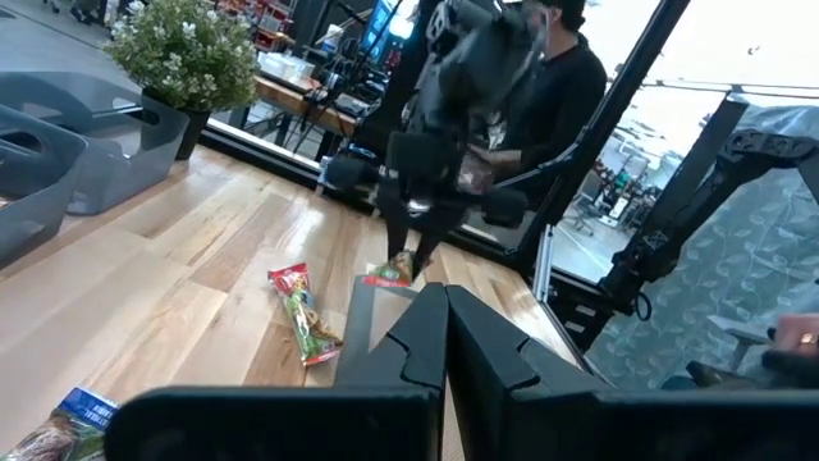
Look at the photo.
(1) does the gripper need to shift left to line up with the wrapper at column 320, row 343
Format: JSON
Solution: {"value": true}
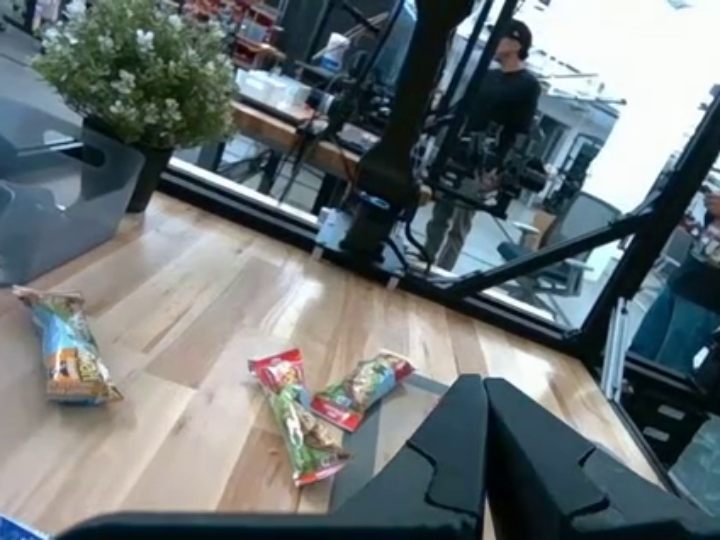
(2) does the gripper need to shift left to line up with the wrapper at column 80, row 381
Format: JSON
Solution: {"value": true}
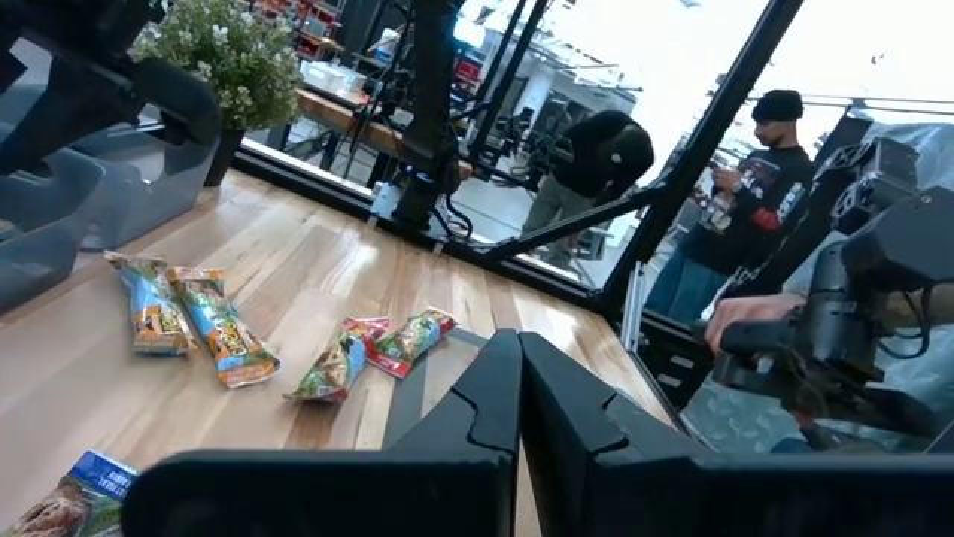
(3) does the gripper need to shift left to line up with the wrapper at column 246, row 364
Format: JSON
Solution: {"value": true}
